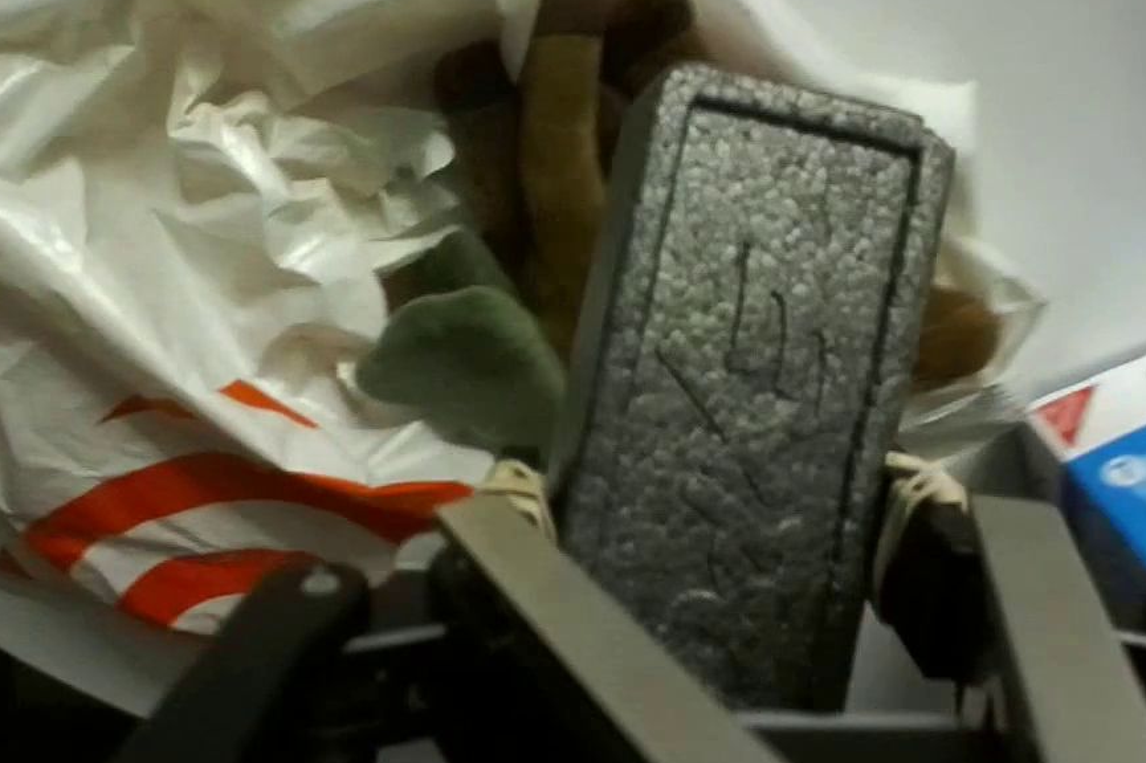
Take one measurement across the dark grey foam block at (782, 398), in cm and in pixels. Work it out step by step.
Real size ≈ 5.2 cm
Endpoints: (574, 355), (896, 422)
Size in pixels = √((896 − 574)² + (422 − 355)²) = 329 px
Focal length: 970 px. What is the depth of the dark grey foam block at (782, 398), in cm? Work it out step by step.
Depth = focal length × real size ÷ size in pixels = 970 × 5.2 ÷ 329 = 15.3 cm
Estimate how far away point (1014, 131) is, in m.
0.38
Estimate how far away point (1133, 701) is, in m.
0.09
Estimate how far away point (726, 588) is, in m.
0.15
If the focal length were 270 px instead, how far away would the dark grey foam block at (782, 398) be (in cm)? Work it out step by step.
Depth = focal length × real size ÷ size in pixels = 270 × 5.2 ÷ 329 = 4.3 cm
